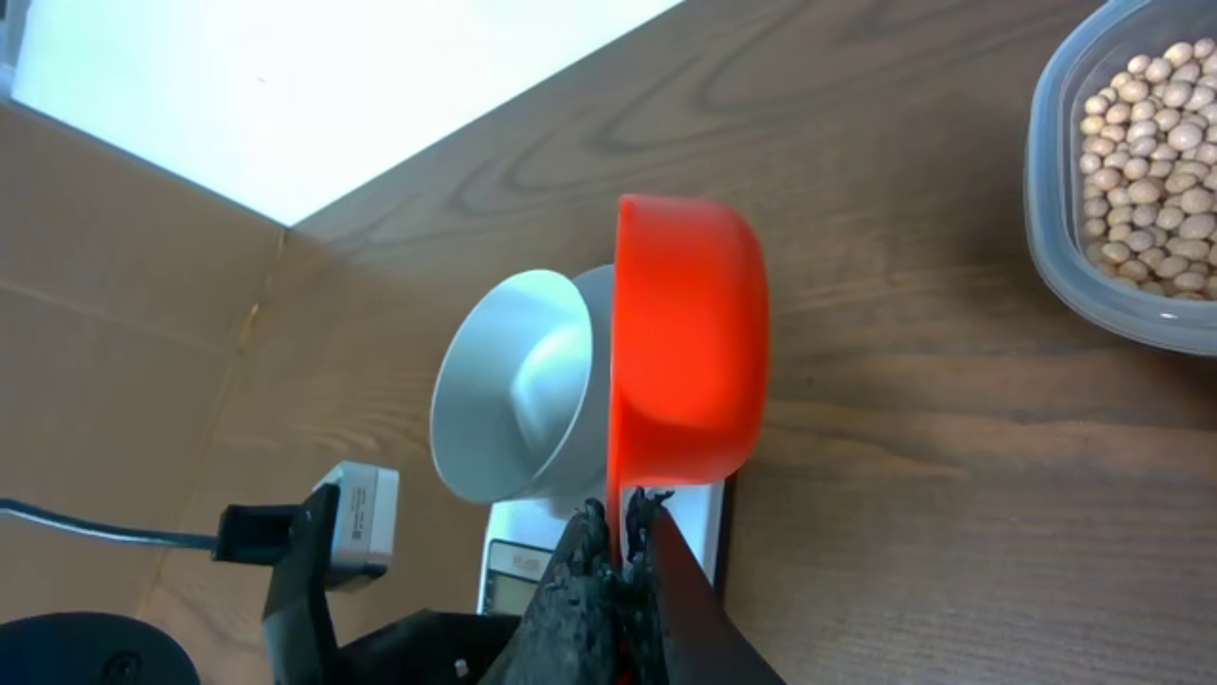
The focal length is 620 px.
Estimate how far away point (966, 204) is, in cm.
26.6
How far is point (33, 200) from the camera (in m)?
0.769
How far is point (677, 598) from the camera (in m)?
0.067
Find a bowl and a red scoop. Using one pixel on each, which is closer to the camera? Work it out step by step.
Bowl: at (516, 389), depth ≈ 35.9 cm
Red scoop: at (689, 343), depth ≈ 9.0 cm
Comparison: 9.0 < 35.9
Closer: red scoop
